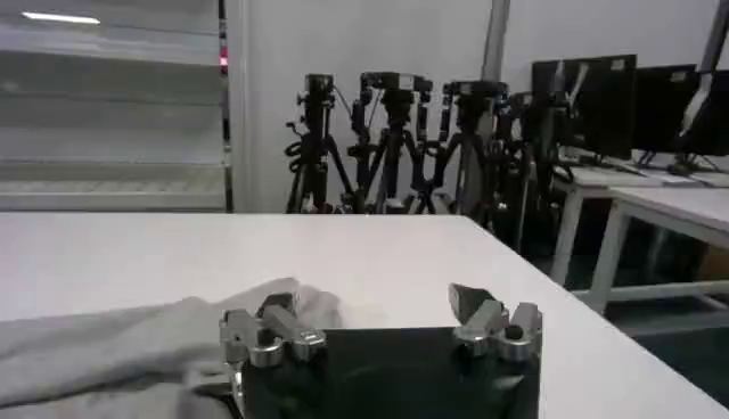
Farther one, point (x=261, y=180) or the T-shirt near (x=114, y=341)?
point (x=261, y=180)

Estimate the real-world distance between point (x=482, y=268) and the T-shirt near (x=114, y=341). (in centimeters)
42.0 cm

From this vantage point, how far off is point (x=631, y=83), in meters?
1.245 m

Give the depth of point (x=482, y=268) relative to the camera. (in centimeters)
51.2 cm

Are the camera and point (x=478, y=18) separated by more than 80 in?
no

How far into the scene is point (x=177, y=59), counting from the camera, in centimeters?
92.9 cm

